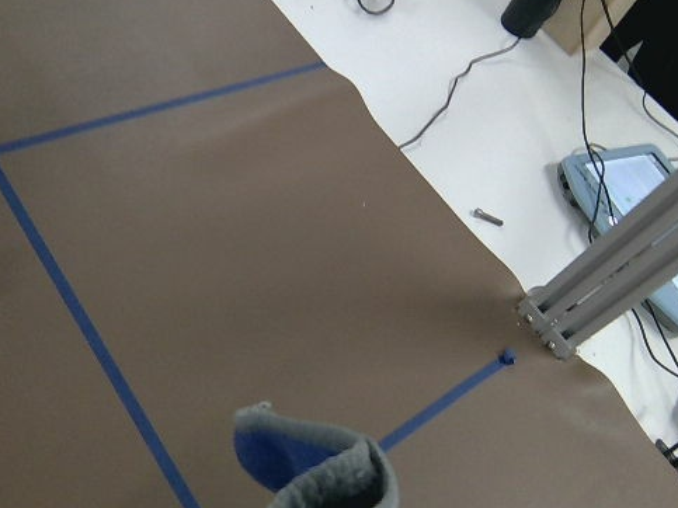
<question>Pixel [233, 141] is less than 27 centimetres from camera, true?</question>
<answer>No</answer>
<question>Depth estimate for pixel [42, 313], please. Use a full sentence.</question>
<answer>Pixel [42, 313] is at a depth of 50.0 centimetres.</answer>
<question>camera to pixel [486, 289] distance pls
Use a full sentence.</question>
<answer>Looking through the camera, pixel [486, 289] is about 67.6 centimetres away.</answer>
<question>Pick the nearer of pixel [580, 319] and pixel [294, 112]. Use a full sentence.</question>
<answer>Of pixel [580, 319] and pixel [294, 112], the camera is closer to pixel [580, 319].</answer>
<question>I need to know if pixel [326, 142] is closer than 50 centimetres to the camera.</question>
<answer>No</answer>
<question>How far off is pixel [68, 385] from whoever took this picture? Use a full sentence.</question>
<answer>The distance from the camera to pixel [68, 385] is 47.5 centimetres.</answer>
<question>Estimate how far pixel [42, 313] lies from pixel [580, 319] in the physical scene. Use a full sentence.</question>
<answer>Going straight from pixel [580, 319] to pixel [42, 313] covers 47.0 centimetres.</answer>
